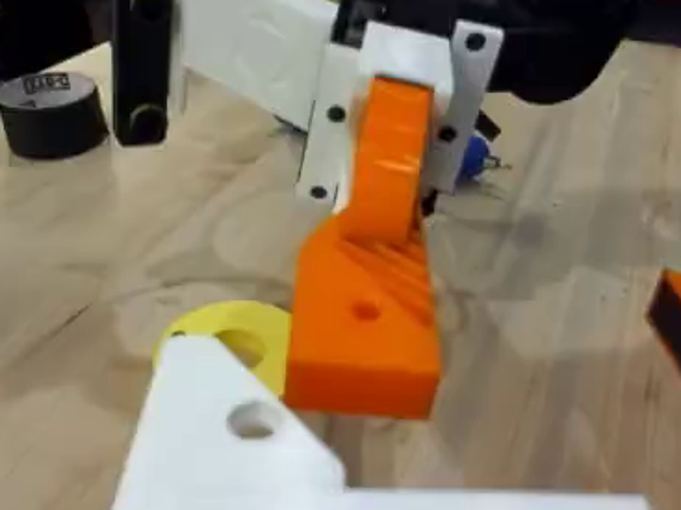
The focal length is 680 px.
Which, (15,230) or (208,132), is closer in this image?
(15,230)

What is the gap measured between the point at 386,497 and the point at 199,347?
0.209ft

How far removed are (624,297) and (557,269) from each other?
0.047 metres

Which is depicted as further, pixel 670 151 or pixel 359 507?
pixel 670 151

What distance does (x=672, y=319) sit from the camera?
17.6cm

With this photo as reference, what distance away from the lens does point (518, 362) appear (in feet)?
1.311

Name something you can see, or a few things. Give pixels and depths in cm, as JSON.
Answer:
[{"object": "yellow disc", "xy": [238, 332], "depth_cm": 39.6}]

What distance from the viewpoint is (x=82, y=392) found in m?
0.374

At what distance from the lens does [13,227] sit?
0.505 metres

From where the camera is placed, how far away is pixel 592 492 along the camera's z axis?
0.330 metres

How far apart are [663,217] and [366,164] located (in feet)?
1.379

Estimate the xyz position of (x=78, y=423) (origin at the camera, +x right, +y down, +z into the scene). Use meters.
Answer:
(-0.138, 0.089, 0.357)

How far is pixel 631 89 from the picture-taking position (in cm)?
74.4

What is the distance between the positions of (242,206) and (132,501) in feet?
1.408

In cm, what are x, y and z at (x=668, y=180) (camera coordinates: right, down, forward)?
(28.1, -6.4, 57.9)

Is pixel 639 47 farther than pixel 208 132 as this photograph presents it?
Yes

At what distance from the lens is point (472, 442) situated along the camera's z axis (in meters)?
0.352

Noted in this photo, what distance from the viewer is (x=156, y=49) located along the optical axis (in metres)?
0.327
